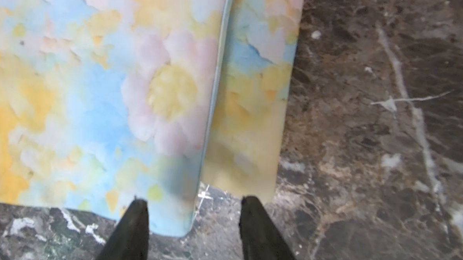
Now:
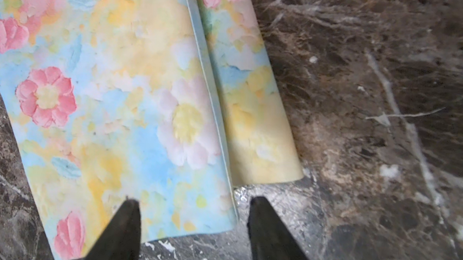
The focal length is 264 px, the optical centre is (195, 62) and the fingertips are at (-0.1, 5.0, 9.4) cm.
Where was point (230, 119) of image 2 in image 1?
[221, 108]
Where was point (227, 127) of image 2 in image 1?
[215, 116]
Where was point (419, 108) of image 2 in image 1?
[428, 91]
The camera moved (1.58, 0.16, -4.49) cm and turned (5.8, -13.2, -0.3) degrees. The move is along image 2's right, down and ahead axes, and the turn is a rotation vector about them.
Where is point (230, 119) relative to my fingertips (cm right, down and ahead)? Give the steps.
Same point in image 1: (221, 108)
Lens distortion: small
With the camera's turn undone = (221, 108) rotated by (-5.8, 13.2, 0.3) degrees = (286, 140)
Parallax in x = 286 - 230 = 56 px
Pixels from centre = 286 - 195 = 91 px
Depth = (focal length × move right - pixels from centre × move ahead) / parallax = (264 × 1.58 - 91 × (-4.49)) / 56 = (417.12 - (-408.59)) / 56 = 825.71 / 56 = 14.7 cm
Right of the camera ≈ 2.0 cm
Down from the camera ≈ 3.0 cm
Offset = (right, down, depth) - fingertips = (2.0, 3.0, 14.7) - (-0.1, 5.0, 9.4) = (2.1, -2.0, 5.3) cm
Is that point where the fingertips would close? no
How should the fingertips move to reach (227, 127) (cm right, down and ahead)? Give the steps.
Same point in image 1: (215, 116)
Lens distortion: small
With the camera's turn undone = (215, 116) rotated by (-5.8, 13.2, 0.3) degrees = (280, 148)
Parallax in x = 280 - 227 = 53 px
Pixels from centre = 280 - 195 = 85 px
Depth = (focal length × move right - pixels from centre × move ahead) / parallax = (264 × 1.58 - 85 × (-4.49)) / 53 = (417.12 - (-381.65)) / 53 = 798.77 / 53 = 15.1 cm
Right of the camera ≈ 1.9 cm
Down from the camera ≈ 3.5 cm
Offset = (right, down, depth) - fingertips = (1.9, 3.5, 15.1) - (-0.1, 5.0, 9.4) = (2.0, -1.5, 5.7) cm
Is that point where the fingertips would close? no
